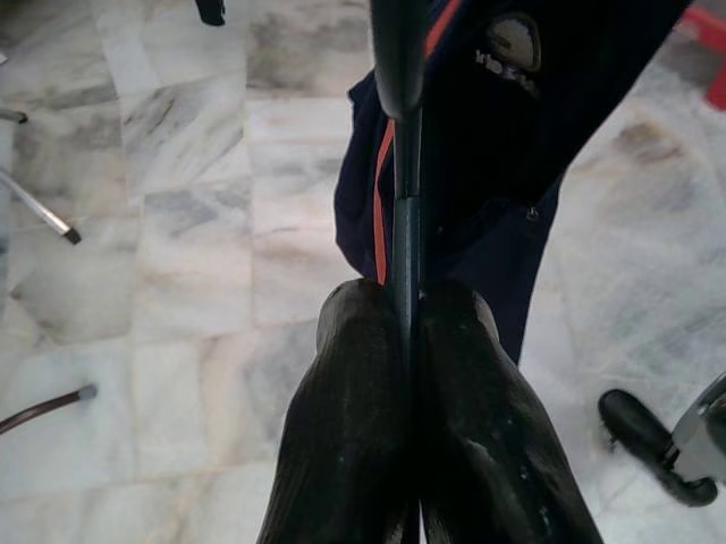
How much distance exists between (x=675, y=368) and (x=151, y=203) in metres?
1.075

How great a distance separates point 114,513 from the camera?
813 millimetres

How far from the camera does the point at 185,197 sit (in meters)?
1.010

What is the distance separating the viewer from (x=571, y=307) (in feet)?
2.723

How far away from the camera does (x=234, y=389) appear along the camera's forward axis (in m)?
0.852

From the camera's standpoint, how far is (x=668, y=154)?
0.901m

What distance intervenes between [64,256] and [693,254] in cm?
127.7

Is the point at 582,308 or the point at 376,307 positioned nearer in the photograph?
the point at 376,307

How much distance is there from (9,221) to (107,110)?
0.351 metres

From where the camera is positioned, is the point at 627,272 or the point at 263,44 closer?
the point at 627,272

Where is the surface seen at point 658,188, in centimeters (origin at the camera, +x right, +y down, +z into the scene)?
(55.8, -16.1, 88.4)

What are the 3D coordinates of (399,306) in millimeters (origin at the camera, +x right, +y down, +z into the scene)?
(5, 6, 80)

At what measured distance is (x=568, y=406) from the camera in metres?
0.763

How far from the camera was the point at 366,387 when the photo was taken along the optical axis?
61mm

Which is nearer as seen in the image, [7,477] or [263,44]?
[7,477]

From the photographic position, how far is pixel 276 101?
1.055 meters

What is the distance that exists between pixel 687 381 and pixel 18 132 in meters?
1.579

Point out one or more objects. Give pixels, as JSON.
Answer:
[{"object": "hanger", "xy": [398, 170]}]
